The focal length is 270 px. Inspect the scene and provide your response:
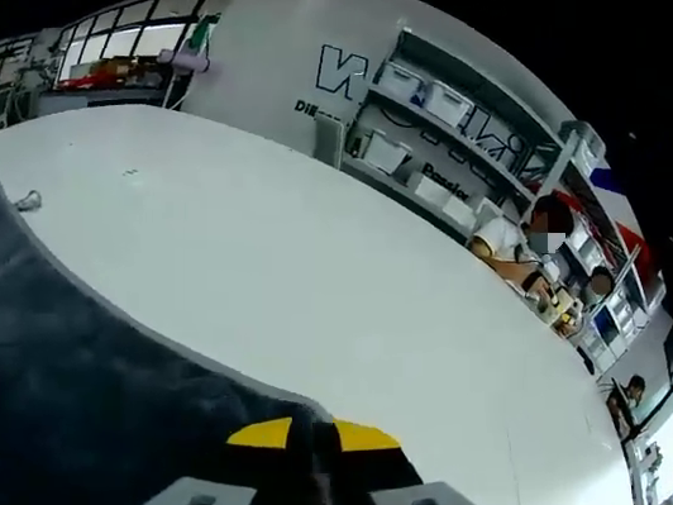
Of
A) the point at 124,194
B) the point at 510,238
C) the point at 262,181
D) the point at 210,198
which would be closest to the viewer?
the point at 124,194

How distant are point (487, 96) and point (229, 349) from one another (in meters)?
2.48

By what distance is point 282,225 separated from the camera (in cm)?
28.9

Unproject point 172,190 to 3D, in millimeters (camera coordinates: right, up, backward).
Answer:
(-178, 76, -248)

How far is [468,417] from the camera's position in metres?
0.17

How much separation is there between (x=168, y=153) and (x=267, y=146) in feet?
1.18

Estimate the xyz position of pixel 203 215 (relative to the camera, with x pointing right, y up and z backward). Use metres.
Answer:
(-0.128, 0.039, -0.233)

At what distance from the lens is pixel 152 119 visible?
52.6cm

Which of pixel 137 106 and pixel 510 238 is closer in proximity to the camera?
pixel 137 106

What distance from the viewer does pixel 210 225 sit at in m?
0.22

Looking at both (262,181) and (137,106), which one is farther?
(137,106)

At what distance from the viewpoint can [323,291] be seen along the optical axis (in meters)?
0.22

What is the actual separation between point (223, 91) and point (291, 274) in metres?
2.56

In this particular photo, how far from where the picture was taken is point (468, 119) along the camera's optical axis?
6.492 feet

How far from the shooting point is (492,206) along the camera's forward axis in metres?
1.75

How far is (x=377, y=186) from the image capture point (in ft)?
7.12

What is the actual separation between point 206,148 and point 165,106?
2.20 metres

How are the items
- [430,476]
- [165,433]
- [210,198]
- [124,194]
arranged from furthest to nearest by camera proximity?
[210,198]
[124,194]
[430,476]
[165,433]

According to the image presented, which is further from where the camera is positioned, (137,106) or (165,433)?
(137,106)

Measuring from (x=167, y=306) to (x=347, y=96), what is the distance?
2.42 metres

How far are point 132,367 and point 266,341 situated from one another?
0.08m

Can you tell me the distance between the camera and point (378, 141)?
1810 mm

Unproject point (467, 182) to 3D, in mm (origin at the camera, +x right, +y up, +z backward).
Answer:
(1217, 681, -2207)
